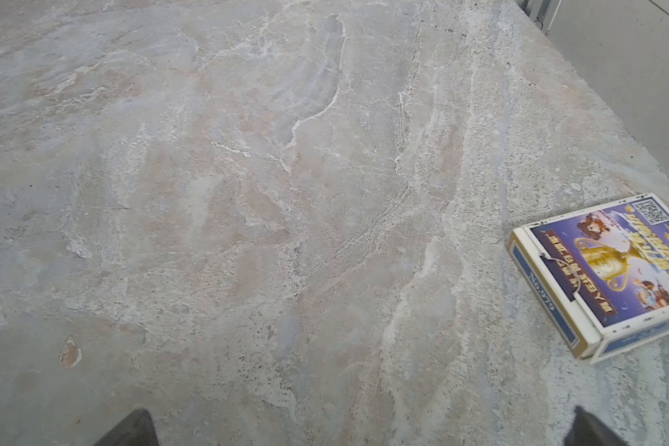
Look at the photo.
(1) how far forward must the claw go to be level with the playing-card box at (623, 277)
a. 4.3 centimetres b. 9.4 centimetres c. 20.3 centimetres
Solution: b
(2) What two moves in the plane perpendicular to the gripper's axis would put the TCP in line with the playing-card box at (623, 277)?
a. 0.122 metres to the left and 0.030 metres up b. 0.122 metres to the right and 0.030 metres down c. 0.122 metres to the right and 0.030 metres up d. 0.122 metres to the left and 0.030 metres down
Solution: b
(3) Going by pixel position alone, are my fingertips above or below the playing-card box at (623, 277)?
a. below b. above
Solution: a
